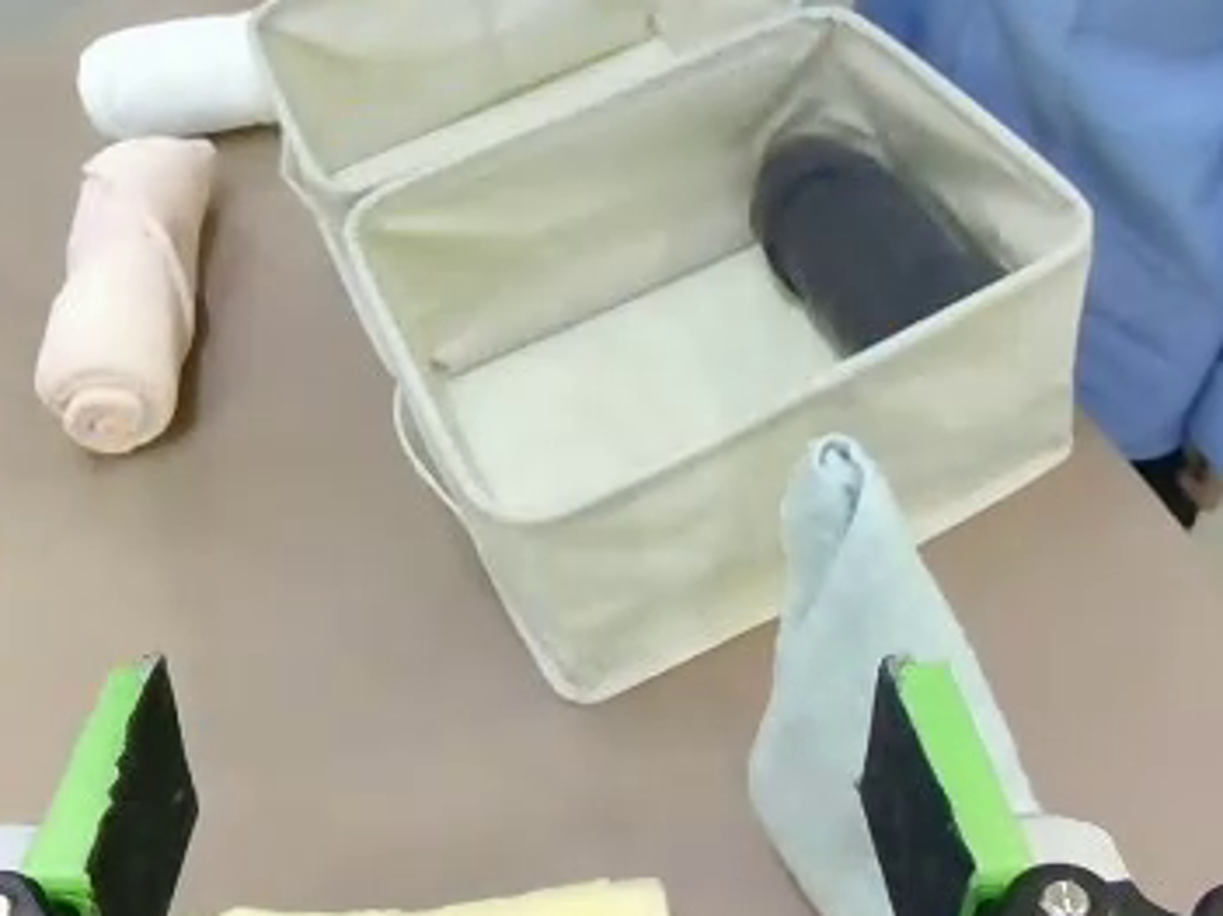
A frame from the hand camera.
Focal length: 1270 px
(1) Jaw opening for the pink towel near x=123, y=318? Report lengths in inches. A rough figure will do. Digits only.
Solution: 3
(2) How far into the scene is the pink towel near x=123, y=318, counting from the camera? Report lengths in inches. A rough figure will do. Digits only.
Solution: 27
